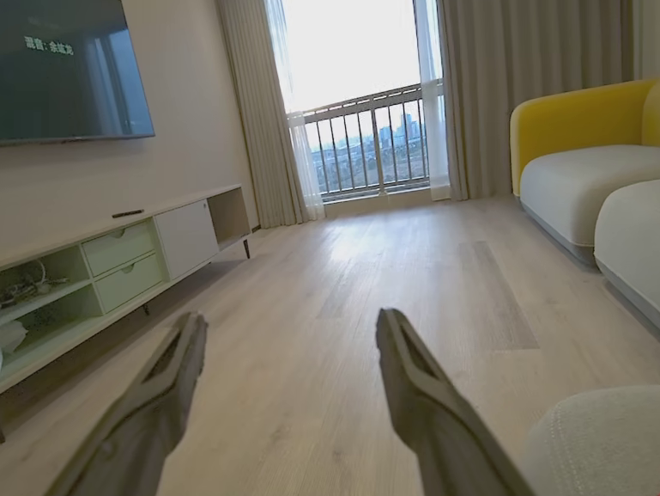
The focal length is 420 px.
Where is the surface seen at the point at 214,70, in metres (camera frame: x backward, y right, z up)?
(-3.361, -0.934, 1.428)

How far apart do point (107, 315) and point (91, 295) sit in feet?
0.34

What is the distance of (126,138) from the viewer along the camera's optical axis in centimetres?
216.9

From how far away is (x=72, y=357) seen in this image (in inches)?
65.76

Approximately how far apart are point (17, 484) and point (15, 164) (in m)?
1.21

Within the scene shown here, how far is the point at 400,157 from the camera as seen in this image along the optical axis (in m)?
3.81

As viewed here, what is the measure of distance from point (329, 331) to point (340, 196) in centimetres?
252.4

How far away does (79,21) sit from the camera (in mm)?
1898

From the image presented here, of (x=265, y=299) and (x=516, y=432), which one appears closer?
(x=516, y=432)

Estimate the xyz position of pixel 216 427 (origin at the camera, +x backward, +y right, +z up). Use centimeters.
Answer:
(-107.4, -29.4, -46.8)

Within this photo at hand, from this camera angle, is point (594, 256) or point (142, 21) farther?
point (142, 21)

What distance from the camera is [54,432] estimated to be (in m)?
1.16

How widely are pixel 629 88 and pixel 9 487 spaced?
10.332 ft

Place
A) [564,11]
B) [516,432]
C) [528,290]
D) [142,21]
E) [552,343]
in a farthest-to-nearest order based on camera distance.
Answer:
1. [564,11]
2. [142,21]
3. [528,290]
4. [552,343]
5. [516,432]

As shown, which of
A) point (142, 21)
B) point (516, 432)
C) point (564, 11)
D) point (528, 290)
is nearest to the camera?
point (516, 432)

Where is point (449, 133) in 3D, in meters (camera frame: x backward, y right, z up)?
(-3.524, 0.943, 0.909)

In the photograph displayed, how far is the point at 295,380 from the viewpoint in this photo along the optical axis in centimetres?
124.5

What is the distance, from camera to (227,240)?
2561mm

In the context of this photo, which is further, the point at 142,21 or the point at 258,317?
the point at 142,21

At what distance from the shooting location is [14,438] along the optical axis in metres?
1.16

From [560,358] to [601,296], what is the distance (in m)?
0.44

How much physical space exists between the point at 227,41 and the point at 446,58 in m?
1.80

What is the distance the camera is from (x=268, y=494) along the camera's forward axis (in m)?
0.84
